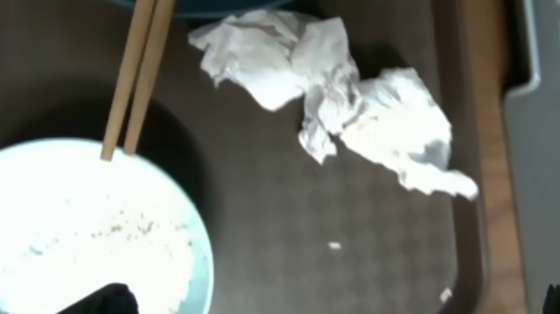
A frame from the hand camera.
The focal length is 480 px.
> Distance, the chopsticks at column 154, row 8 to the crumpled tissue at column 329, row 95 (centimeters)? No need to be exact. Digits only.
9
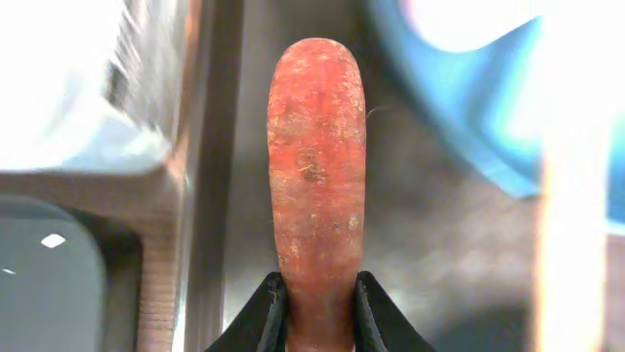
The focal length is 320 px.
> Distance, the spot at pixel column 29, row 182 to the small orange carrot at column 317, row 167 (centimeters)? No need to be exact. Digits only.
13
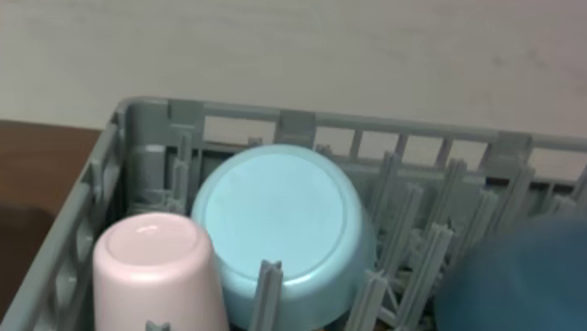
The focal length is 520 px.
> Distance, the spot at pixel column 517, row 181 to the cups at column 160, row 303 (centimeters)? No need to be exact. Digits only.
36
